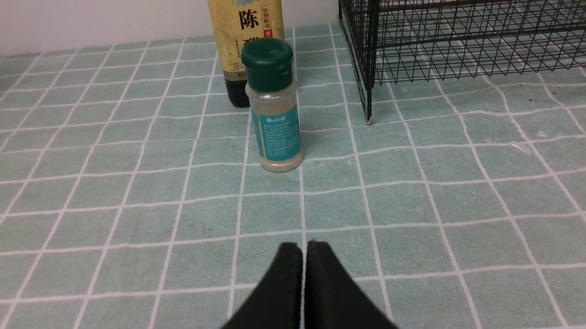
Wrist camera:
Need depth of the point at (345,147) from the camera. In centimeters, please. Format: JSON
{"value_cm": 36.3}
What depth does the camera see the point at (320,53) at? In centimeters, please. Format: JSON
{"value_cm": 49.7}
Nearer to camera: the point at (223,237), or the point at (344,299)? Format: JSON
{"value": "point at (344,299)"}
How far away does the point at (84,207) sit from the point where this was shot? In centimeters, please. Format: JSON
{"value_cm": 33.3}
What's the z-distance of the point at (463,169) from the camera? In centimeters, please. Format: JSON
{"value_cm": 33.1}
